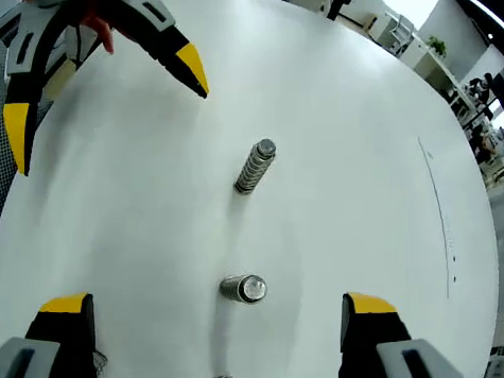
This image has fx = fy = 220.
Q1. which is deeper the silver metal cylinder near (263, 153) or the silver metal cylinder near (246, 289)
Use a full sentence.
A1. Seen from the camera, of the silver metal cylinder near (263, 153) and the silver metal cylinder near (246, 289) the further one is the silver metal cylinder near (263, 153).

